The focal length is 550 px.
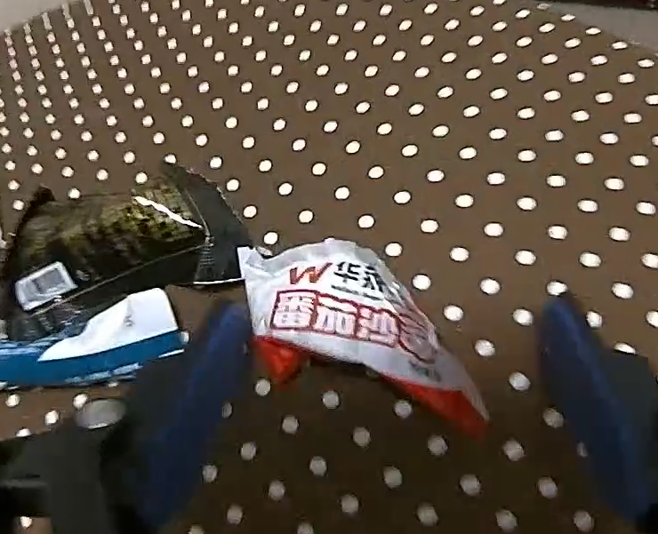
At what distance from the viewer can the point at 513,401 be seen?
0.392ft

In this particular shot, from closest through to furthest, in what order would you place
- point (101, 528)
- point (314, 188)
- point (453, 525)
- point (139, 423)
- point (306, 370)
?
1. point (101, 528)
2. point (139, 423)
3. point (453, 525)
4. point (306, 370)
5. point (314, 188)

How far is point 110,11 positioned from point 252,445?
0.683ft

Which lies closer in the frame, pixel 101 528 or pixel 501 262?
pixel 101 528

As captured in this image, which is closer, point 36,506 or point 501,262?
point 36,506

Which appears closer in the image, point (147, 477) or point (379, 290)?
point (147, 477)

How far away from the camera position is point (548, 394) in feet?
0.39

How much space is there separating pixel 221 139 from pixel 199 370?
98 millimetres

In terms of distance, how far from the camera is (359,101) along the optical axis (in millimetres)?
169

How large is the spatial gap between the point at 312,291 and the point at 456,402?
0.133 feet

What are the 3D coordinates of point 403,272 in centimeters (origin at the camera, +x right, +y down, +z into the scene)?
(1.9, 0.1, 14.0)

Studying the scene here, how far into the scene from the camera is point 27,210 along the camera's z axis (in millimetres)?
155

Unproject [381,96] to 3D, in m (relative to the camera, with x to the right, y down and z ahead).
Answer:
(0.016, -0.054, 0.168)

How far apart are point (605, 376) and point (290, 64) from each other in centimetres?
14.7

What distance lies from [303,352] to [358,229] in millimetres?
39

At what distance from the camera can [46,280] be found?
14.9 centimetres

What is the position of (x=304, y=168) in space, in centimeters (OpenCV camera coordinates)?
(-0.7, -2.9, 16.2)

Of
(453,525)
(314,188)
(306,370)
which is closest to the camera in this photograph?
(453,525)

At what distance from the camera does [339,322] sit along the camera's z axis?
0.12 metres

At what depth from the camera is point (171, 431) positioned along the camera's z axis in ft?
0.27

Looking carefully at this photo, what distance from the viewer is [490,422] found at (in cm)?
11.8

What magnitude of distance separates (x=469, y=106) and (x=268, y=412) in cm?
10.7

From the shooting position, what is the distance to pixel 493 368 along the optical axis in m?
0.12
